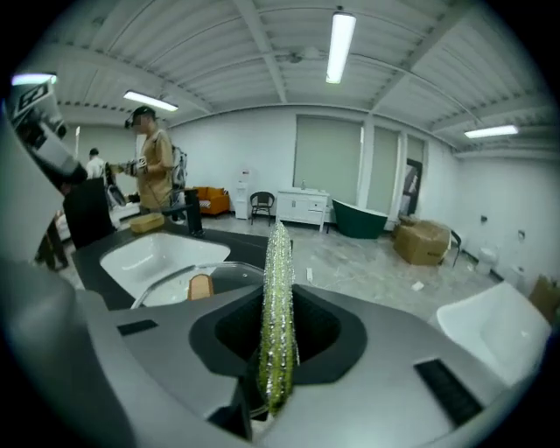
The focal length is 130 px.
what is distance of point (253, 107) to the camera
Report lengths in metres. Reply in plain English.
Point (253, 107) has a depth from the camera of 2.530 metres.
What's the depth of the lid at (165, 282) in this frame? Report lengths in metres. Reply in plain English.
From where the picture was taken, the lid at (165, 282) is about 0.228 metres away.
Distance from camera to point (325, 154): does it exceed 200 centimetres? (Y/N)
Y
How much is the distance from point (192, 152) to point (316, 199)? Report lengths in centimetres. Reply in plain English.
The actual distance between point (192, 152) and point (316, 199) is close to 377.9 centimetres.
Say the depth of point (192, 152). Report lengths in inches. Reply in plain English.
In this image, the depth of point (192, 152) is roughly 127.2 inches.
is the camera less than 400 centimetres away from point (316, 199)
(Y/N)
Y
